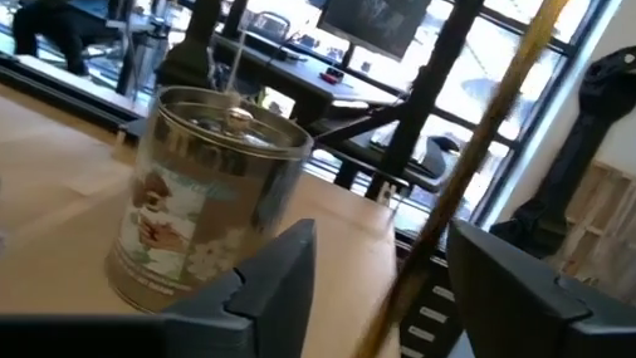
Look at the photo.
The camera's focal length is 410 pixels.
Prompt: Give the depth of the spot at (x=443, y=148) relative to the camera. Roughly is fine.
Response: 1.3 m

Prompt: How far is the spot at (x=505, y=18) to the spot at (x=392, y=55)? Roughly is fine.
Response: 2.1 m

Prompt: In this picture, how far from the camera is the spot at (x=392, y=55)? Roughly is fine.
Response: 1.3 m

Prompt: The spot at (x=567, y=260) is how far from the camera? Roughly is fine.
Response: 3.2 m

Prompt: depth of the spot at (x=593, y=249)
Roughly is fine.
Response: 3.2 m

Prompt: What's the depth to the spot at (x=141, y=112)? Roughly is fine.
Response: 0.8 m

